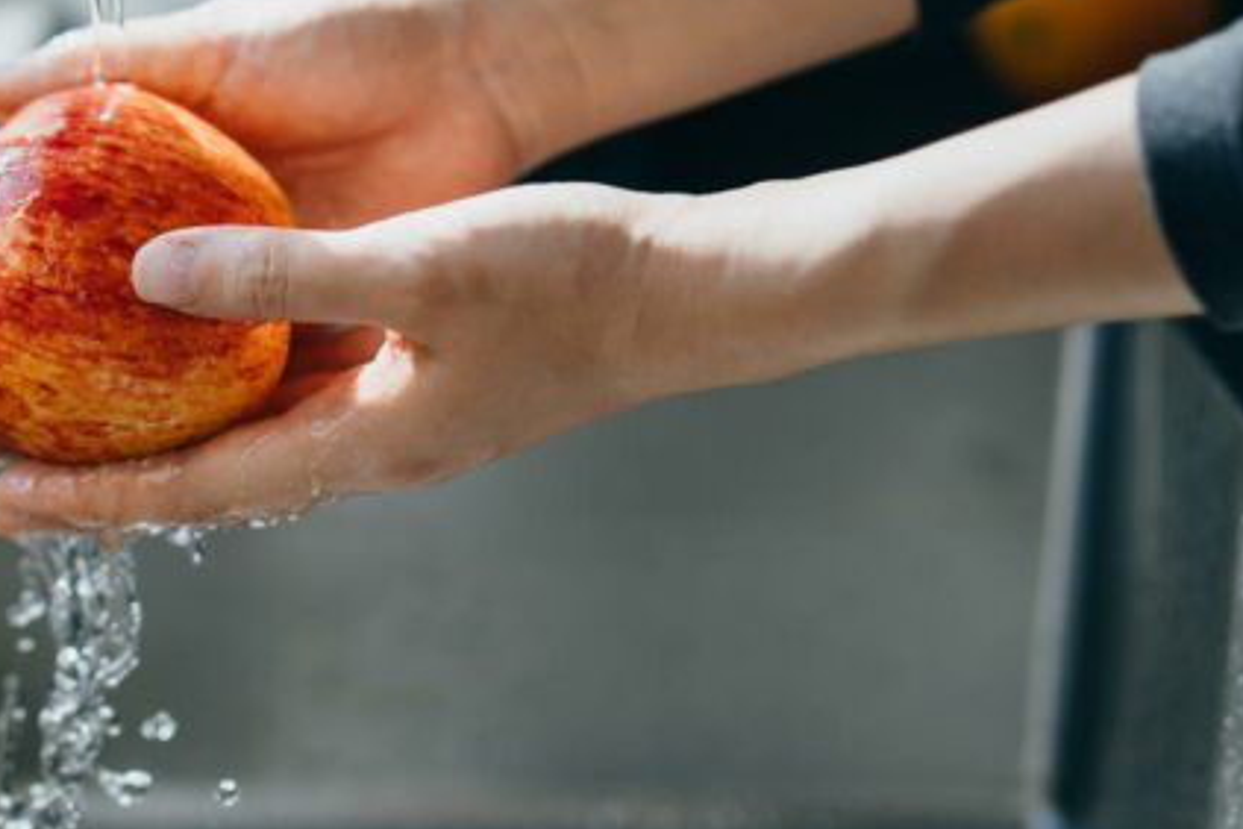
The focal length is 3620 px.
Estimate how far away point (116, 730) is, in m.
1.007
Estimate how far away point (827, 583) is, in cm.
104.6
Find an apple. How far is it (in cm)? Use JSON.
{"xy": [74, 280], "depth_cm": 75.5}
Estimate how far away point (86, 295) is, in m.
0.755
